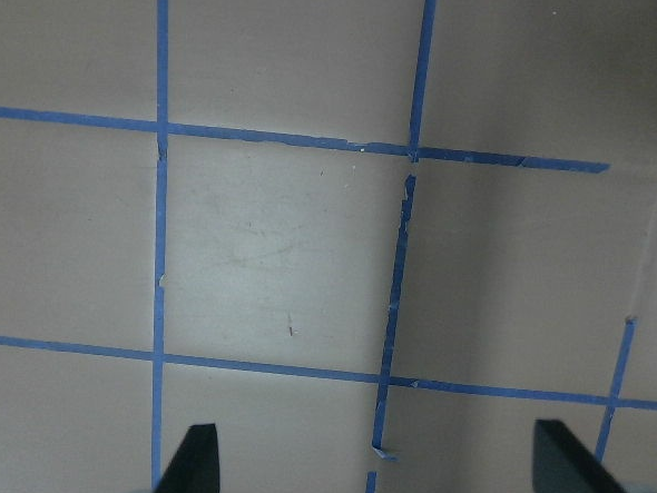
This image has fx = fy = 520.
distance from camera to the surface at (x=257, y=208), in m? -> 0.512 m.
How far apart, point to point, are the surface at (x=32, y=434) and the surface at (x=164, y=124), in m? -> 0.386 m.
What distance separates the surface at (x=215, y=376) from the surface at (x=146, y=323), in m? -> 0.093 m.
